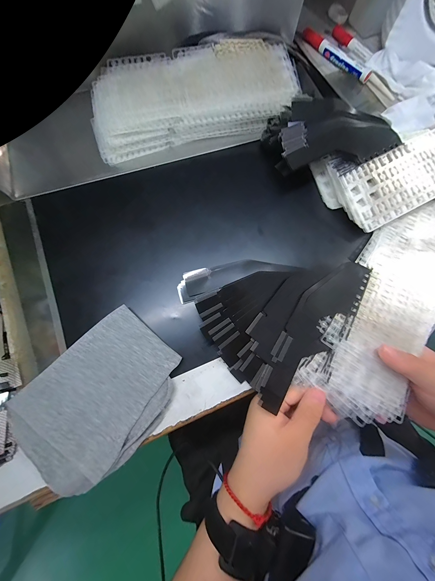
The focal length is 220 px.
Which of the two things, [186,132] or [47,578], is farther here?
[47,578]

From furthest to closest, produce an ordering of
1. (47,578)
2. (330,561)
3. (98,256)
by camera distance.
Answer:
(47,578)
(98,256)
(330,561)

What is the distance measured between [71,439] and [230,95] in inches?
17.32

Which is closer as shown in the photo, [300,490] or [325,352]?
[325,352]

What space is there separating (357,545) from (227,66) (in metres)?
0.535

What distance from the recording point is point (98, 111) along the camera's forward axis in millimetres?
299

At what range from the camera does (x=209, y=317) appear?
0.240 metres

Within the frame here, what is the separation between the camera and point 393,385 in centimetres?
22.5

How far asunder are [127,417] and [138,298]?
121mm

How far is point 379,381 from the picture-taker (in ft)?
0.742

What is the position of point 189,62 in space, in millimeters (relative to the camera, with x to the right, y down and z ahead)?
(-37, -306, 299)

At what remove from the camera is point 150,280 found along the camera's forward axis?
0.263 metres

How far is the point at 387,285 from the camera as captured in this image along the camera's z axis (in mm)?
251

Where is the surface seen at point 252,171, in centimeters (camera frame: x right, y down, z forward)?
(4.9, -16.6, 31.2)

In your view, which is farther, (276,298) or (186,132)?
(186,132)

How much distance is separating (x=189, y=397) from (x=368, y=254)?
26.4cm

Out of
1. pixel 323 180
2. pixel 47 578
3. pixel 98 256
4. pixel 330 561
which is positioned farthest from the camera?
pixel 47 578

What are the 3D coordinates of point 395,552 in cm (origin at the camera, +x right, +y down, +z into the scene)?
(14.2, 20.8, 17.8)

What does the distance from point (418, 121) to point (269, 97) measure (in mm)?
210

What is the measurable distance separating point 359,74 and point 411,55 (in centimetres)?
9.5

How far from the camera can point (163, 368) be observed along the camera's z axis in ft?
0.746

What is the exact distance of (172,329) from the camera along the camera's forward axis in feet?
0.817

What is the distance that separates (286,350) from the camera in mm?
229
